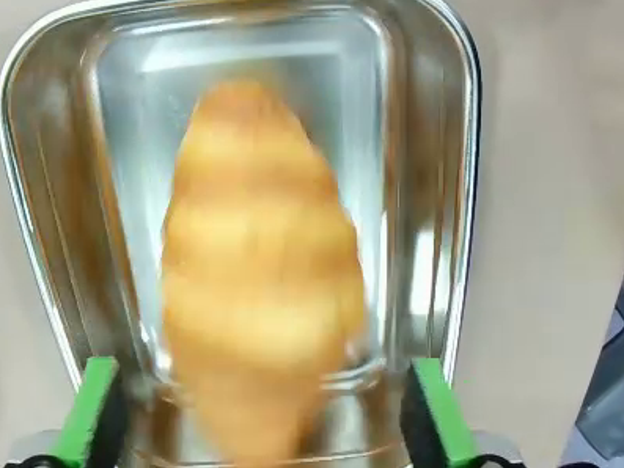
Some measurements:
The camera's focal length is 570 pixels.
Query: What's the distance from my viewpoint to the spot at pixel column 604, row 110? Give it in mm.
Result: 207 mm
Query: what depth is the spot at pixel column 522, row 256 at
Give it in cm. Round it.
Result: 24 cm
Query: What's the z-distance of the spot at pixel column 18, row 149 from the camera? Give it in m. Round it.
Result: 0.14 m
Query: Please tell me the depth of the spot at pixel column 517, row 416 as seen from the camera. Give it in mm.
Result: 283 mm
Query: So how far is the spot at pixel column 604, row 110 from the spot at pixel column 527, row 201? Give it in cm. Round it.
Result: 5 cm
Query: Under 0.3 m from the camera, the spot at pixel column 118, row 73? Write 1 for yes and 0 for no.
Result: 1
